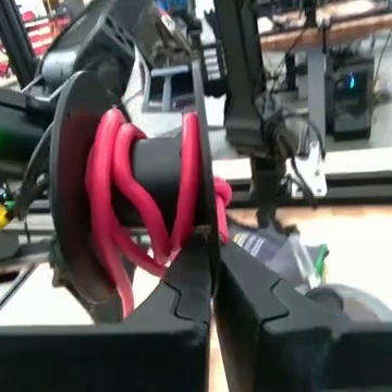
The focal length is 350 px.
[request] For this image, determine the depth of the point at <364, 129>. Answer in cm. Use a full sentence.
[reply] The z-distance from the camera to the point at <364, 129> is 245 centimetres.
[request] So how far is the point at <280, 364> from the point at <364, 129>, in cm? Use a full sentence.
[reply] The point at <280, 364> and the point at <364, 129> are 269 centimetres apart.
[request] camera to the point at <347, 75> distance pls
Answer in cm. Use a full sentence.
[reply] The distance from the camera to the point at <347, 75> is 233 centimetres.
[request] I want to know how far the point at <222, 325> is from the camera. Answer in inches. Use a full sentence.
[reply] The camera sees the point at <222, 325> at a depth of 3 inches.
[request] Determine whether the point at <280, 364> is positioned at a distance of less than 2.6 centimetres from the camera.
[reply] No
